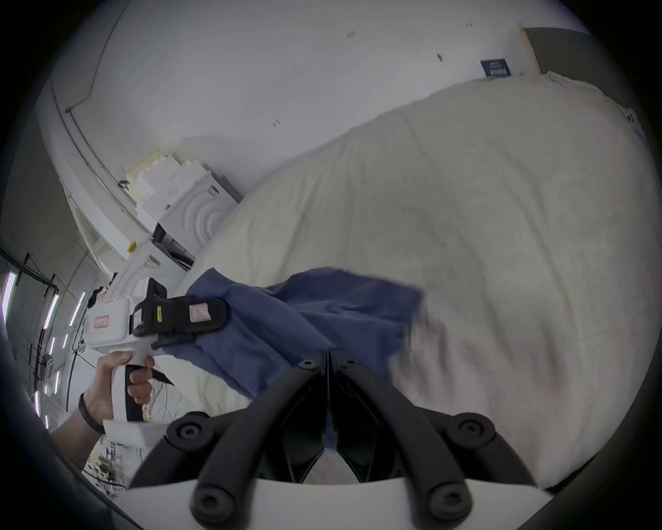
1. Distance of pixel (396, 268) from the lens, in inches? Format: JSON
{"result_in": 7.4}
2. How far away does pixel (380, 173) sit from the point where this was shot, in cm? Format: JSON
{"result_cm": 31.9}
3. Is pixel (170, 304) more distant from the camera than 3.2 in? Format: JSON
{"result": true}
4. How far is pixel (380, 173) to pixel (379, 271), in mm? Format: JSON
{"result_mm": 211}
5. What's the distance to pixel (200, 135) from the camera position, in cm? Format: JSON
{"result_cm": 101.5}
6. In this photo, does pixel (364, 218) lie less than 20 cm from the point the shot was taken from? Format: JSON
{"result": false}
